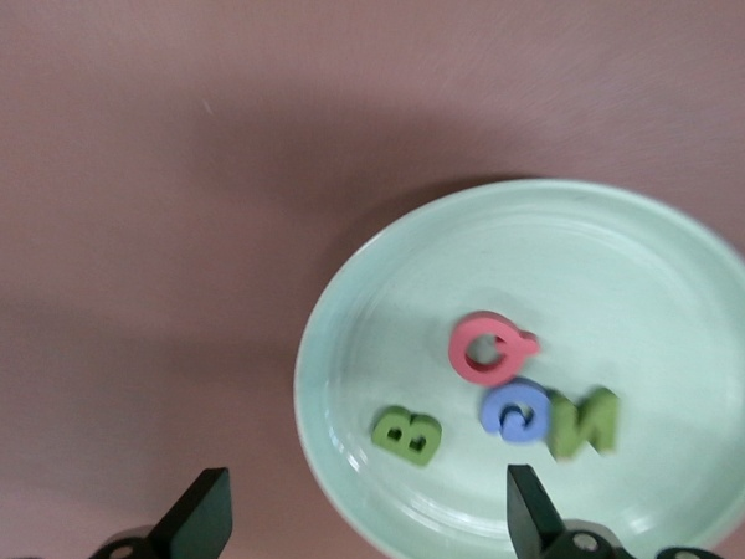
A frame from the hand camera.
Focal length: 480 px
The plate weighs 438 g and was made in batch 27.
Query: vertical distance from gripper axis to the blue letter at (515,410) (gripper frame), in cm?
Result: up: 0.4 cm
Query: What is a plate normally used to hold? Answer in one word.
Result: Food
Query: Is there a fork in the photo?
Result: No, there isn't.
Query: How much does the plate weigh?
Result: The plate weighs 438 g.
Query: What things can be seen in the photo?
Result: A pale green plate holding one red, one blue and two green toy letters sits on a pinkish-brown surface, with two dark gripper fingers at the bottom edge.
